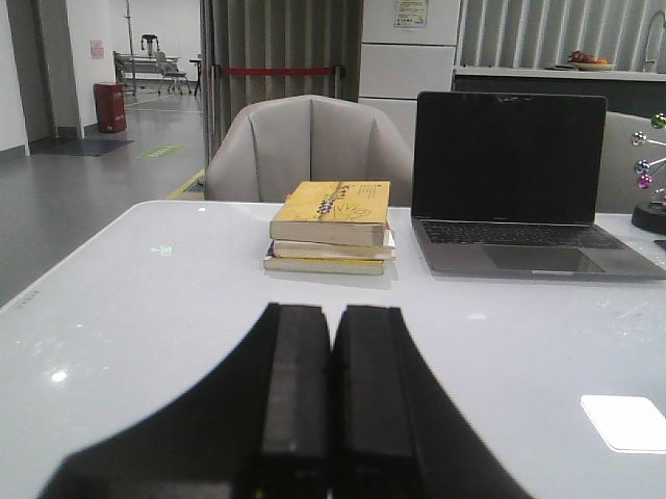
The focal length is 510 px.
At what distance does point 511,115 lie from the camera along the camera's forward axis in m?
0.814

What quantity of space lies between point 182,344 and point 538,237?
0.542 meters

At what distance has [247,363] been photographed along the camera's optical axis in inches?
3.51

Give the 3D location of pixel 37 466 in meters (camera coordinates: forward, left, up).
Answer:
(0.343, 0.198, -0.160)

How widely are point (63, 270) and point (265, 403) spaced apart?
0.650 m

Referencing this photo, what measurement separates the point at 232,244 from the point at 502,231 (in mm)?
411

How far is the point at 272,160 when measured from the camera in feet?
3.866

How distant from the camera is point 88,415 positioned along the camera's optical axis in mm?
393

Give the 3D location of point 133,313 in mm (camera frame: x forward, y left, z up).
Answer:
(543, 212, -92)

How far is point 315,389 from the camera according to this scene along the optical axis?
0.084 m

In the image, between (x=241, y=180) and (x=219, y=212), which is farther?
(x=241, y=180)

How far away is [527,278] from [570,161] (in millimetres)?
281

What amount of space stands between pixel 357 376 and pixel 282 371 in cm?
1.3

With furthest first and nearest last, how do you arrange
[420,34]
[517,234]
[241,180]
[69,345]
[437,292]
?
1. [420,34]
2. [241,180]
3. [517,234]
4. [437,292]
5. [69,345]

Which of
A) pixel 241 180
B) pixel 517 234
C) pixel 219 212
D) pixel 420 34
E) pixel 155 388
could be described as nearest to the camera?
pixel 155 388

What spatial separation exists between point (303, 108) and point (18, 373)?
2.855ft

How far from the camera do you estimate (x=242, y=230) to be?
79.5 centimetres

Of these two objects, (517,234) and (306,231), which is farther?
(517,234)

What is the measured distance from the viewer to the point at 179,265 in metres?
0.662

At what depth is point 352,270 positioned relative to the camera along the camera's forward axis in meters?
0.648

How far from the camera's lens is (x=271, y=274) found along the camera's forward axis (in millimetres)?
642

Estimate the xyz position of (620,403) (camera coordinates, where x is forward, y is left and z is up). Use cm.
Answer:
(42.1, -23.5, -14.5)

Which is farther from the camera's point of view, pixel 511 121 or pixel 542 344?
pixel 511 121
